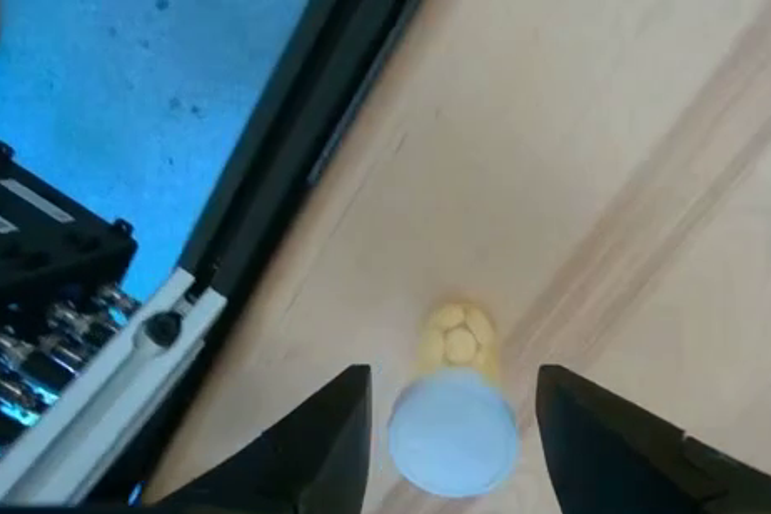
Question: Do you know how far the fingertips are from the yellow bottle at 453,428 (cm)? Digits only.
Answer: 0.8

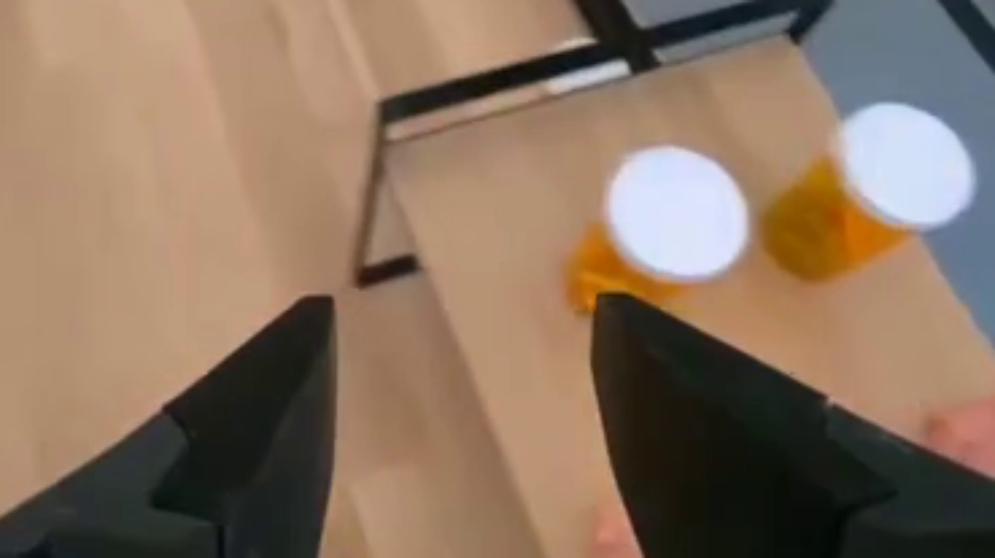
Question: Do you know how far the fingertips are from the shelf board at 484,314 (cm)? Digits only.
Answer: 21.5

